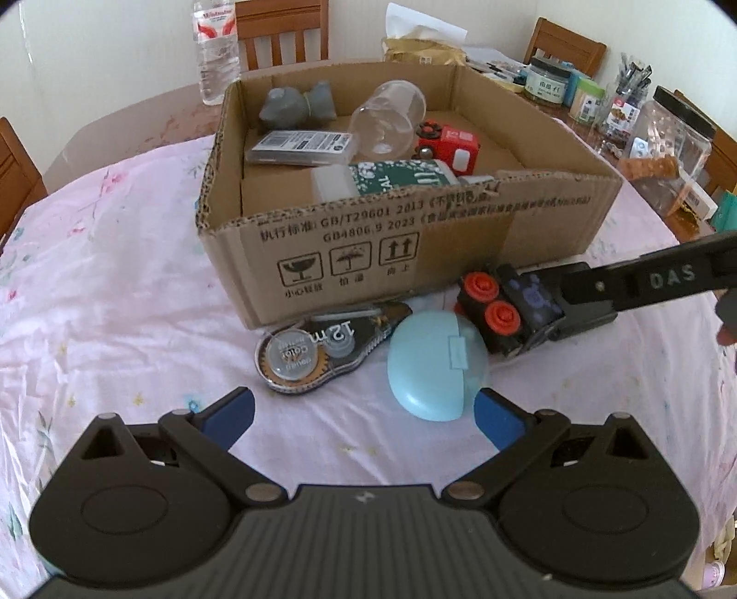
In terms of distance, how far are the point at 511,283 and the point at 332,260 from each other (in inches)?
3.88

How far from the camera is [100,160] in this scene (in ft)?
1.07

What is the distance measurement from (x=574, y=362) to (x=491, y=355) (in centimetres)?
5.8

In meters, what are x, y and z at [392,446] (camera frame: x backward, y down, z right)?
(-0.154, 0.065, 0.013)

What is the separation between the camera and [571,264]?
0.703 ft

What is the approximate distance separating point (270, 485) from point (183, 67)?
1324mm

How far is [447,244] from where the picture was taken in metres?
0.17

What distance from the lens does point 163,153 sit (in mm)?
302

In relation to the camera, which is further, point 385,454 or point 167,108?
point 167,108

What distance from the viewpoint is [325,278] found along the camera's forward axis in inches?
6.56

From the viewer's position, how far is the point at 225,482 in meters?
0.06

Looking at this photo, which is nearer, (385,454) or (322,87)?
(385,454)

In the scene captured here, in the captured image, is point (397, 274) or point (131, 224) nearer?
point (397, 274)

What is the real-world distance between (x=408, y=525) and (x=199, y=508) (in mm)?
38

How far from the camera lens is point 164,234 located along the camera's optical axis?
9.08 inches

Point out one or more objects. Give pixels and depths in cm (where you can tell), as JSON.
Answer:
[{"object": "clear correction tape dispenser", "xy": [322, 352]}, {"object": "pink floral cloth", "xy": [115, 276], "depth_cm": 20.4}, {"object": "light blue oval case", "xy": [433, 363], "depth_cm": 15.7}, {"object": "black cube toy", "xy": [511, 308], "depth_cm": 16.7}, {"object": "cardboard box", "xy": [368, 243], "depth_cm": 15.5}]

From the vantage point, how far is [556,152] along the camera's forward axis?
222 mm

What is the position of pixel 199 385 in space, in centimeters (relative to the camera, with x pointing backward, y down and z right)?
(-16.7, 4.1, -8.9)
